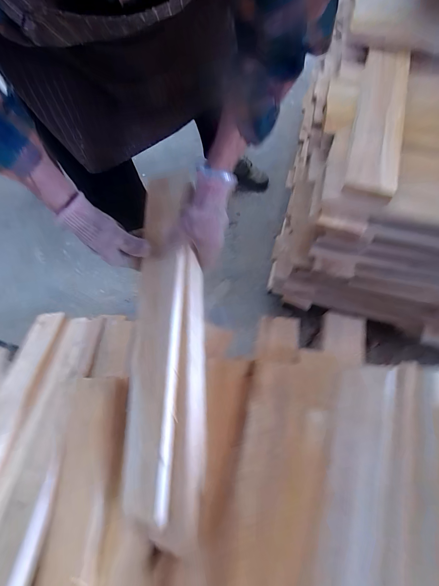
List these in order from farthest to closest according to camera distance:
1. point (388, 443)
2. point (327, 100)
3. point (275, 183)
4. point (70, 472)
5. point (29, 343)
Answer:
point (275, 183) > point (29, 343) > point (327, 100) > point (70, 472) > point (388, 443)

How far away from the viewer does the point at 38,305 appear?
90.9cm

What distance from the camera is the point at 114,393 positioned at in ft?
1.629

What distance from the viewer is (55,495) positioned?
0.437 meters

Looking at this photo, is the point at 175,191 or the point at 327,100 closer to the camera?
the point at 175,191

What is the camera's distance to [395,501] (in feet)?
1.131

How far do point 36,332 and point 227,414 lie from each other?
50.0 centimetres

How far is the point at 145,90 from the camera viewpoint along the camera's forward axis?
487 millimetres

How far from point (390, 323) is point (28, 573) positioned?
0.869 metres

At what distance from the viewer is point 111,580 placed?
16.03 inches

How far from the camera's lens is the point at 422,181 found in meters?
0.472

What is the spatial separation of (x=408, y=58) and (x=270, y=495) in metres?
0.774

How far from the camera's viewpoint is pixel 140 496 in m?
0.419

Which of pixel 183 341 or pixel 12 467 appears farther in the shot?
pixel 12 467

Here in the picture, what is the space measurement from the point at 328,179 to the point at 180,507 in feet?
1.770

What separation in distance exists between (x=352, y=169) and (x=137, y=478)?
1.859 feet

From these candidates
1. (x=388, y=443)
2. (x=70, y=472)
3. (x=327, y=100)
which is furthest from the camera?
(x=327, y=100)

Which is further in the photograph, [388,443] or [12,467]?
[12,467]

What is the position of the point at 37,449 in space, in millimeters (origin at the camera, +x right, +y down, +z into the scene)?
(-316, 272, 483)

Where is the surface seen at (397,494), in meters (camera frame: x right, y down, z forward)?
(0.223, 0.251, 0.346)

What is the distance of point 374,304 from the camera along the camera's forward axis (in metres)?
0.674

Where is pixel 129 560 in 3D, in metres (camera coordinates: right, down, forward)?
(-0.136, 0.402, 0.417)

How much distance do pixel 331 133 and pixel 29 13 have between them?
1.403ft
